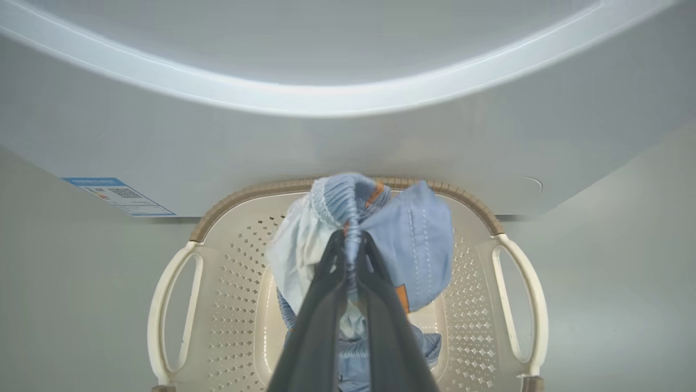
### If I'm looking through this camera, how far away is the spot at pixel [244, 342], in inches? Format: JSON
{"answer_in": 10.2}

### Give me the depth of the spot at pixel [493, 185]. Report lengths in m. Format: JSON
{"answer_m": 0.274}

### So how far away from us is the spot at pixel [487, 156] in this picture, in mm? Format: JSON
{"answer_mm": 228}

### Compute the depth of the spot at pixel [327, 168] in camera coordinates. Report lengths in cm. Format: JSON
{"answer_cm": 24.2}

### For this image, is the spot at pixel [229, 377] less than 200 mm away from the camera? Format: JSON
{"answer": false}

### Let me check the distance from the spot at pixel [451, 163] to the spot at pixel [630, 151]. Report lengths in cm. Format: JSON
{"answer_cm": 13.6}

